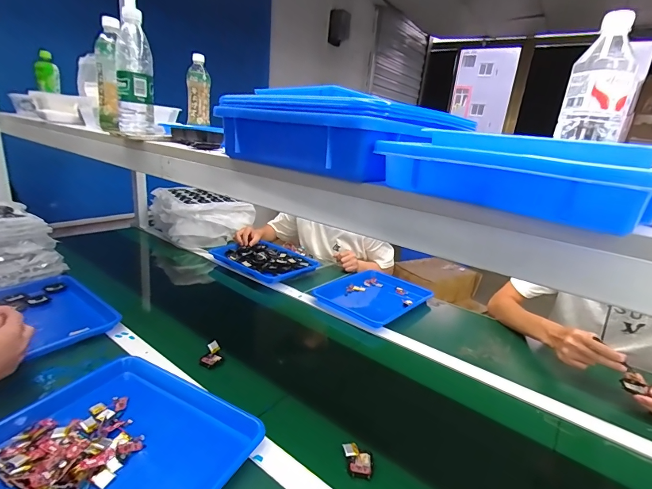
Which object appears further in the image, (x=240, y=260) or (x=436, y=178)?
(x=240, y=260)

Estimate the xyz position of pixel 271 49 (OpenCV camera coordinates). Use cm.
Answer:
(-33.6, -121.1, 219.3)

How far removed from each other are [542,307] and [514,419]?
347mm

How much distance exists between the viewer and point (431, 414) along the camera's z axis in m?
1.219

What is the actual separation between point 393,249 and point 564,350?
2.152 ft

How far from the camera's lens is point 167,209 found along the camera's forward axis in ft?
4.253

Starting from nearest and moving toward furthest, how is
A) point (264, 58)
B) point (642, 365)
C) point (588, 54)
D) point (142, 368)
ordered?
point (588, 54) < point (142, 368) < point (642, 365) < point (264, 58)

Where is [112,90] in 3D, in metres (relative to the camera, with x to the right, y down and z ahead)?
(-0.429, -0.309, 0.711)

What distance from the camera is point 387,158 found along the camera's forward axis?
33.8 cm

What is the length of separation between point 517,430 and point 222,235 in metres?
1.156

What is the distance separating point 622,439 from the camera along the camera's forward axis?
0.641m

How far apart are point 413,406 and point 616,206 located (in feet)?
3.897

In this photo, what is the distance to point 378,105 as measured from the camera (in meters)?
0.344

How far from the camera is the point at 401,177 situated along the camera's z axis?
33.4 centimetres

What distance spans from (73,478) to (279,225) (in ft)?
3.550

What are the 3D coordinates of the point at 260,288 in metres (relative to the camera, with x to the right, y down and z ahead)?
(-0.200, 0.134, 1.077)

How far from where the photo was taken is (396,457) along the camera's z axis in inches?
47.87

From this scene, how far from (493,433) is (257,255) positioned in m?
0.933

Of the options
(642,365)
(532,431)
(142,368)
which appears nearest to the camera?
(142,368)

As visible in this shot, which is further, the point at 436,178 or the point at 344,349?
the point at 344,349

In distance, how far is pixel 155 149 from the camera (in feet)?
1.874

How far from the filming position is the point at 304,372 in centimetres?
130.5

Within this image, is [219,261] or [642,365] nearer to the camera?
[642,365]
